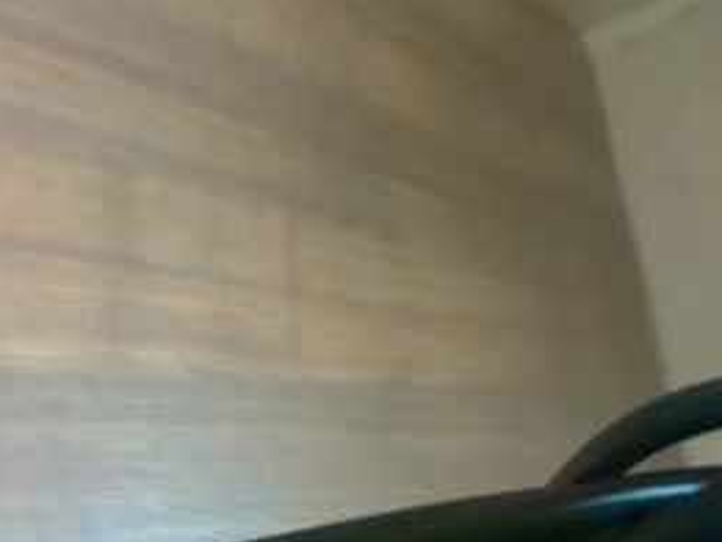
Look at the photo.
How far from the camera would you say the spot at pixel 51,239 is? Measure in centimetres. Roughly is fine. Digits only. 42
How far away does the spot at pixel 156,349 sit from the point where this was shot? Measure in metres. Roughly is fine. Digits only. 0.44
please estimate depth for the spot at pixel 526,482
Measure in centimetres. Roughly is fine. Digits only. 62
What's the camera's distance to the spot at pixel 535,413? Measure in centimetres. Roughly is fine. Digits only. 65
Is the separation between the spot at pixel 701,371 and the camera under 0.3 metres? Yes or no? no
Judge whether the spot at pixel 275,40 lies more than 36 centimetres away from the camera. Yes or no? yes
